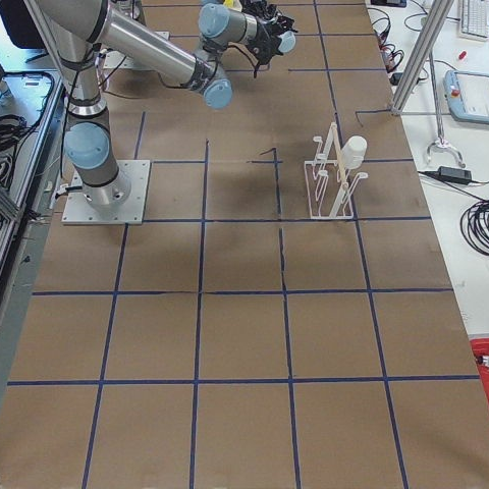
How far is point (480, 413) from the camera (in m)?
0.900
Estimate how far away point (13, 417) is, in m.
0.909
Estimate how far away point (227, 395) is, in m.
0.929
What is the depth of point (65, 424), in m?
0.900
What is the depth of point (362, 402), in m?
0.915
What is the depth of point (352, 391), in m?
0.929
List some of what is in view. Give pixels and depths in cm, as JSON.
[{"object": "black power adapter", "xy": [458, 175], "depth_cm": 133.9}, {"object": "teach pendant tablet", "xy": [479, 98], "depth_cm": 152.4}, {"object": "reacher grabber tool", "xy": [441, 144], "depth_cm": 141.2}, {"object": "aluminium frame post", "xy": [436, 19], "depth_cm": 109.9}, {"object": "white keyboard", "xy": [474, 20], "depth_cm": 176.6}]
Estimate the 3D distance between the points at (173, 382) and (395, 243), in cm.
74.8
